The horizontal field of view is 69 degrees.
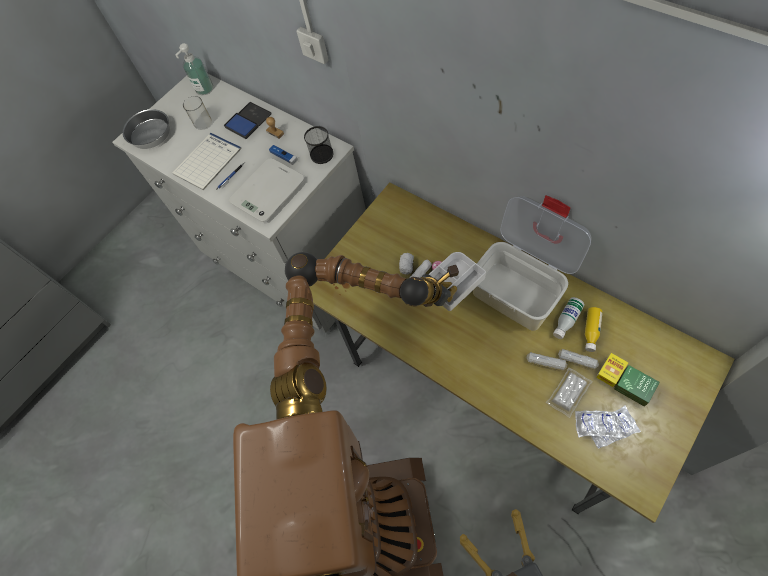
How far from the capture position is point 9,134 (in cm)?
230.5

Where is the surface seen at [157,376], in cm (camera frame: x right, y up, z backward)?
(-103.9, -40.6, -255.2)

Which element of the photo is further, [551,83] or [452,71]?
[452,71]

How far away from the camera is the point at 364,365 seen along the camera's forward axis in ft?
8.10

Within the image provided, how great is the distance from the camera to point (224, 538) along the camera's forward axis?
7.209 ft

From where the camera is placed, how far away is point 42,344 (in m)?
2.40

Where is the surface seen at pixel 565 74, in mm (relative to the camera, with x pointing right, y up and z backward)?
(380, 447, -1166)

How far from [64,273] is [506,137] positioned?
2446mm

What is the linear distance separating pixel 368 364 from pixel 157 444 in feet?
3.19

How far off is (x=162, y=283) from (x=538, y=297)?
191.4 centimetres

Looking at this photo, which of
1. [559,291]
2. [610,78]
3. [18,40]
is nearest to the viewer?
[610,78]

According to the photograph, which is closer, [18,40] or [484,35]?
[484,35]

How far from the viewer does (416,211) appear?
6.269ft

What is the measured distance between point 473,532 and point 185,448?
1243 millimetres

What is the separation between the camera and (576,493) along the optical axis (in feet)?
7.01

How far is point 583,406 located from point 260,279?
1444 millimetres

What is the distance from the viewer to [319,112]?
1.91m

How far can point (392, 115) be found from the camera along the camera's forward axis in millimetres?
1659

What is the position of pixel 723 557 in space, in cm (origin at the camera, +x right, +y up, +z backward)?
(121.2, -96.2, -198.7)

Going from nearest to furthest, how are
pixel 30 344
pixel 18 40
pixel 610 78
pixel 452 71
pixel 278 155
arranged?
pixel 610 78, pixel 452 71, pixel 278 155, pixel 18 40, pixel 30 344

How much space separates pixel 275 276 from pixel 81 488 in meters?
1.24

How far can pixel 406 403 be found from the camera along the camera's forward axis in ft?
7.77

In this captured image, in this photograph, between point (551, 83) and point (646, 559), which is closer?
point (551, 83)
